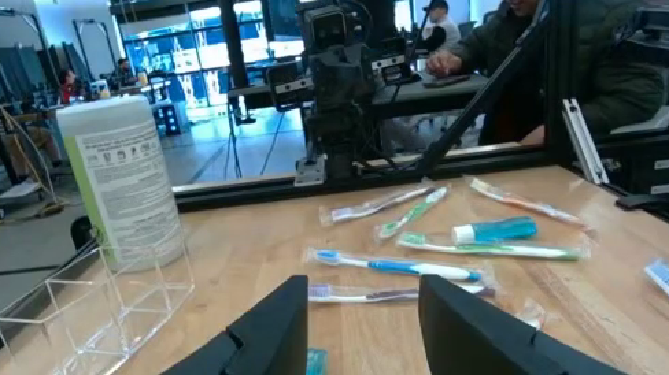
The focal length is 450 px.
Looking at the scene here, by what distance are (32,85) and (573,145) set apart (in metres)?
5.001

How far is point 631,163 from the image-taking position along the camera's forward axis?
744 millimetres

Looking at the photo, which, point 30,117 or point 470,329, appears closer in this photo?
point 470,329

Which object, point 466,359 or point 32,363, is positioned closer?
point 466,359

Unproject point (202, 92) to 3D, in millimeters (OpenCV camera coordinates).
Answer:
(-1448, -1035, 4865)

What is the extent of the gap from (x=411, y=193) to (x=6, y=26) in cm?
533.3

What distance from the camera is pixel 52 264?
2.751 m

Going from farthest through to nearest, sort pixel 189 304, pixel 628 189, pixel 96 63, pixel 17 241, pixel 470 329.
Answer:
pixel 96 63, pixel 17 241, pixel 628 189, pixel 189 304, pixel 470 329

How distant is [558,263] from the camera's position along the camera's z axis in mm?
446

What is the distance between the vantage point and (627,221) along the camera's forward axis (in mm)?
511

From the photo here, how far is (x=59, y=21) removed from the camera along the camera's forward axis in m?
4.683

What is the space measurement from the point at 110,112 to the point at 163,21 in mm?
4936

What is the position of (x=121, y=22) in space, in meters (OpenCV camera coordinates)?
(-2.318, -1.790, 4.827)

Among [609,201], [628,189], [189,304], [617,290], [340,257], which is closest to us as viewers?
[617,290]

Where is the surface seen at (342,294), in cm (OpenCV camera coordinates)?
(0.7, 10.9, 44.2)

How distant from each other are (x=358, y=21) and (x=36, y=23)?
16.908 feet

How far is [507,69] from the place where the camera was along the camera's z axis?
2.289ft

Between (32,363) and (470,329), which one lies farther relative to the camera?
(32,363)

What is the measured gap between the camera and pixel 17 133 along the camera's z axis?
4099 millimetres

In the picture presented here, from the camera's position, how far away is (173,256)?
0.574m

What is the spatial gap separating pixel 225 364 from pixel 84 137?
51.8 centimetres

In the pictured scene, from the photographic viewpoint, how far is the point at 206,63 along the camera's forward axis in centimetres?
488.4

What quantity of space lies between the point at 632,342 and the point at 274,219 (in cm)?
46.7
